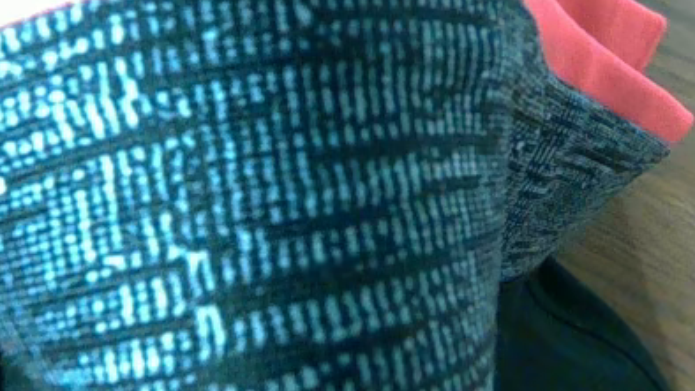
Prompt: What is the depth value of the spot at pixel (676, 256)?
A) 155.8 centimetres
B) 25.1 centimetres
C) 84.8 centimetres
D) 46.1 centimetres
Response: B) 25.1 centimetres

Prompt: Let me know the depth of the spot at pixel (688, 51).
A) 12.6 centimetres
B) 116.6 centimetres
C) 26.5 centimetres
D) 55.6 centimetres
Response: C) 26.5 centimetres

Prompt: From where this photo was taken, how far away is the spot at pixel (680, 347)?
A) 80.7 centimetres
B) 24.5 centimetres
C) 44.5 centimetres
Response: B) 24.5 centimetres

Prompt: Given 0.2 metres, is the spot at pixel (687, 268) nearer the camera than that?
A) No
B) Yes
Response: A) No

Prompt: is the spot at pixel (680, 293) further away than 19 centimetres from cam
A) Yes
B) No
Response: A) Yes

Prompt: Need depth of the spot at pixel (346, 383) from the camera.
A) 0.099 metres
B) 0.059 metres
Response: B) 0.059 metres

